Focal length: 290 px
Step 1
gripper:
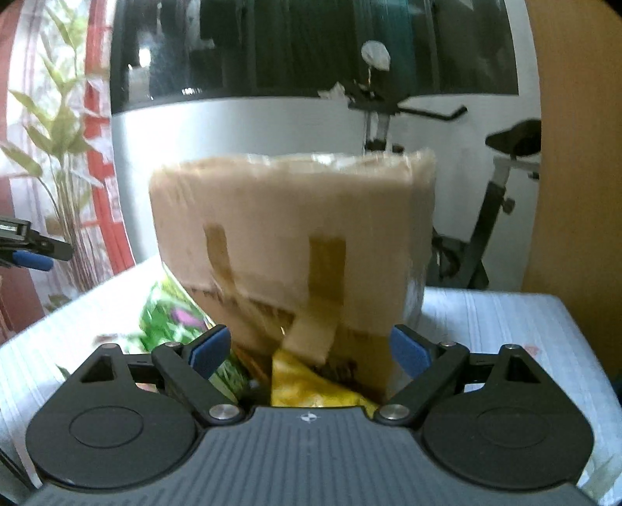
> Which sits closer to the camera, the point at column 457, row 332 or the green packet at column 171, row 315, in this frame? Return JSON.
{"result": "green packet at column 171, row 315"}
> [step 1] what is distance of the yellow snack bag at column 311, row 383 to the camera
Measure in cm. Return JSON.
{"result_cm": 21}
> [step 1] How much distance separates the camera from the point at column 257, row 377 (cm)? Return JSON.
{"result_cm": 27}
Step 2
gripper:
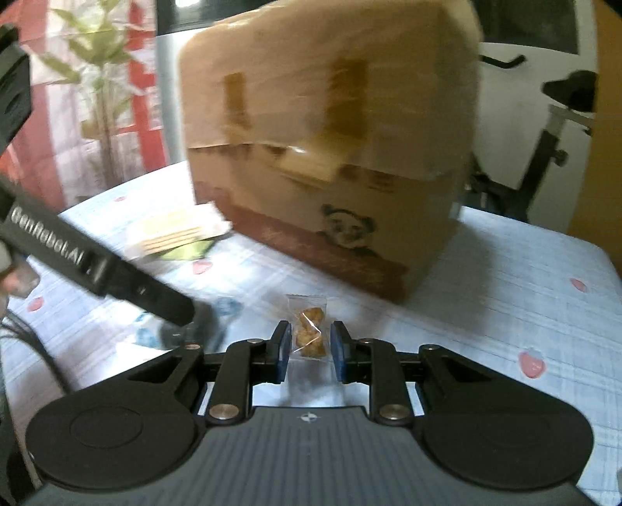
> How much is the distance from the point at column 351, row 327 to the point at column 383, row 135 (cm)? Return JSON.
{"result_cm": 13}
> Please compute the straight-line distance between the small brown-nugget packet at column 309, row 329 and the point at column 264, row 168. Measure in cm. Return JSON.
{"result_cm": 15}
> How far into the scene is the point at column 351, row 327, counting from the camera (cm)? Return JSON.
{"result_cm": 19}
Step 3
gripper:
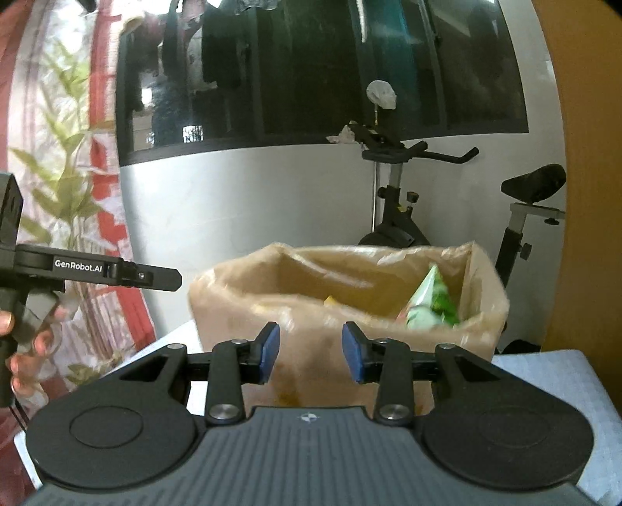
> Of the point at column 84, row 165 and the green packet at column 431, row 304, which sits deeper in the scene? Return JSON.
{"result": "point at column 84, row 165"}
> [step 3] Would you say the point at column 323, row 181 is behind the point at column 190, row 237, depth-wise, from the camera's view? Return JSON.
{"result": true}
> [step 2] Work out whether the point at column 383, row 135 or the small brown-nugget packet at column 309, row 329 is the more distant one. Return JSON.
{"result": "point at column 383, row 135"}
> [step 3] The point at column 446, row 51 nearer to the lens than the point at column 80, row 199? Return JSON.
{"result": false}
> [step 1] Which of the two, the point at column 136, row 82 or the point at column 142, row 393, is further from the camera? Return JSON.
{"result": "point at column 136, row 82"}
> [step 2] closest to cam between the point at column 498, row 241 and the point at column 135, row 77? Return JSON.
{"result": "point at column 498, row 241"}
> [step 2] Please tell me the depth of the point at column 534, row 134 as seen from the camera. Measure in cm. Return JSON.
{"result_cm": 80}
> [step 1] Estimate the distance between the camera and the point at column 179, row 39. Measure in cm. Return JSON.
{"result_cm": 105}
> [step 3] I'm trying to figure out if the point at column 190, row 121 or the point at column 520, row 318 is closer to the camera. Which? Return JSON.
{"result": "point at column 520, row 318"}
